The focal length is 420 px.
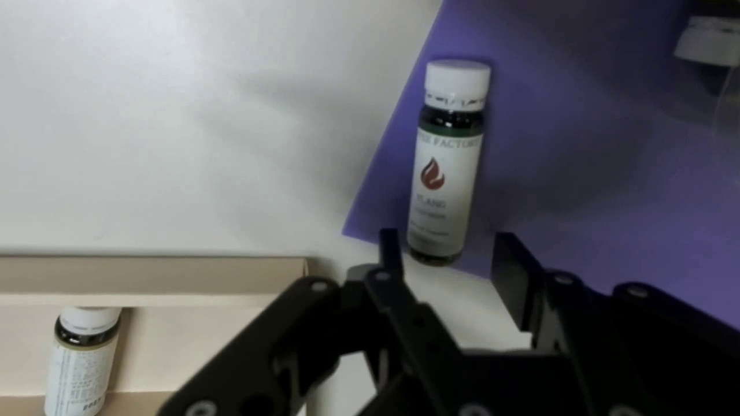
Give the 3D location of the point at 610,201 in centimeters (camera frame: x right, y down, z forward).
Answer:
(10.9, -0.4, 19.4)

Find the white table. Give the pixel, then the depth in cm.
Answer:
[173,144], 16.1 cm

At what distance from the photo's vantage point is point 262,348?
0.092m

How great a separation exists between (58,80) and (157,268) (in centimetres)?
7.8

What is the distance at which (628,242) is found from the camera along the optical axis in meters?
0.207

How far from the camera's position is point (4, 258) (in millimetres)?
176

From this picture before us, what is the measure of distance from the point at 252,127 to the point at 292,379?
0.324ft

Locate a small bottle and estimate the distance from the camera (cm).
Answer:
[446,179], 15.9 cm

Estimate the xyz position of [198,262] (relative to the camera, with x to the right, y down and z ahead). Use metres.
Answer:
(-0.075, 0.023, 0.184)

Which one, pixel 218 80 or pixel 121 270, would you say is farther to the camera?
pixel 121 270

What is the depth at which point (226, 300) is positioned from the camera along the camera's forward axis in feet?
0.549

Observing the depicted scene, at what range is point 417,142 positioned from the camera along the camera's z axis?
0.530 feet

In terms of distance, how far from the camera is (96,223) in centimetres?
17.4

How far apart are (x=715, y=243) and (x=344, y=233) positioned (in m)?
0.186

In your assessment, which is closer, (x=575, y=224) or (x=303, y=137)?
(x=303, y=137)

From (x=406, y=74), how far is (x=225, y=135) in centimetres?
7.2

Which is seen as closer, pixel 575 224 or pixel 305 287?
pixel 305 287

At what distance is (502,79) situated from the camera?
161mm

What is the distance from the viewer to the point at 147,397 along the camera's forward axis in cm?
22.1
